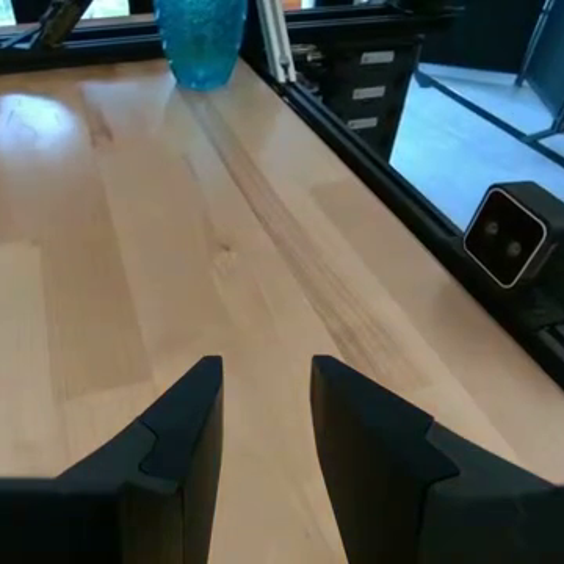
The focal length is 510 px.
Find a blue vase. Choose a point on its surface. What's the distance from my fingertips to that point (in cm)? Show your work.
Where the fingertips would meet: at (264, 376), depth ~ 11.0 cm
Blue vase: at (187, 38), depth ~ 46.8 cm
Forward = object depth - fingertip depth = 46.8 - 11.0 = 35.8 cm
Right of the fingertips ~ -3.8 cm
Down from the fingertips ~ -25.0 cm
Total distance = sqrt(forward**2 + right**2 + down**2) = sqrt(35.8**2 + (-3.8)**2 + (-25.0)**2) = 43.8 cm
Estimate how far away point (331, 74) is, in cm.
62.8
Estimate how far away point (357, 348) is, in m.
0.26
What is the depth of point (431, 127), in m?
2.23
